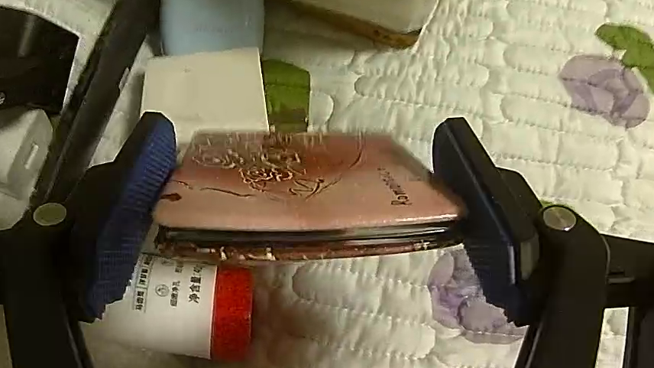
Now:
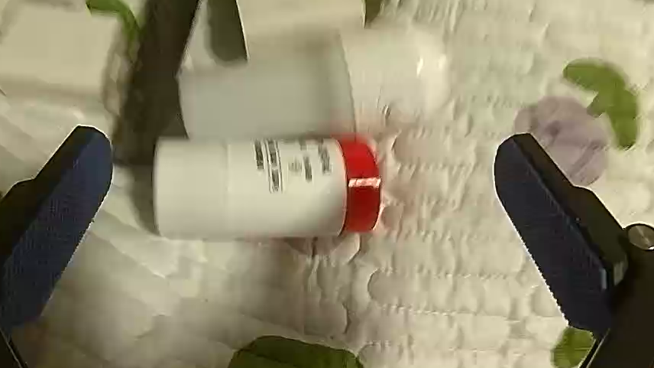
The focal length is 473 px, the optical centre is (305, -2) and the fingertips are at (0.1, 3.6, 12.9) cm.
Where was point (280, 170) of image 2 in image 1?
[146, 291]
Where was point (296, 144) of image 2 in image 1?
[173, 265]
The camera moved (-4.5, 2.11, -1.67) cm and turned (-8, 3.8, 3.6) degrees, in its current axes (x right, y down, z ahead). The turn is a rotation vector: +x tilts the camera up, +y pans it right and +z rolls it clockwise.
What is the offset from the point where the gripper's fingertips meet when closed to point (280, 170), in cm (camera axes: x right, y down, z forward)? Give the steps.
Same point in image 1: (146, 291)
Lens distortion: too large to triangulate
Depth ≈ 14.7 cm
Right of the camera ≈ -0.8 cm
Down from the camera ≈ 5.6 cm
From the fingertips = (right, down, depth) − fingertips = (-0.8, 5.6, 14.7) − (0.1, 3.6, 12.9) = (-0.9, 2.0, 1.8) cm
Is that point where the fingertips would close? no
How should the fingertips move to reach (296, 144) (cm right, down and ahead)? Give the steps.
Same point in image 1: (173, 265)
Lens distortion: too large to triangulate
Depth ≈ 15.8 cm
Right of the camera = (x − centre x) × depth ÷ focal length = (296 − 305) × 15.8 ÷ 473 = -0.3 cm
Down from the camera = (y − centre y) × depth ÷ focal length = (144 − (-2)) × 15.8 ÷ 473 = 4.9 cm
From the fingertips = (right, down, depth) − fingertips = (-0.3, 4.9, 15.8) − (0.1, 3.6, 12.9) = (-0.4, 1.3, 2.9) cm
Is that point where the fingertips would close? no
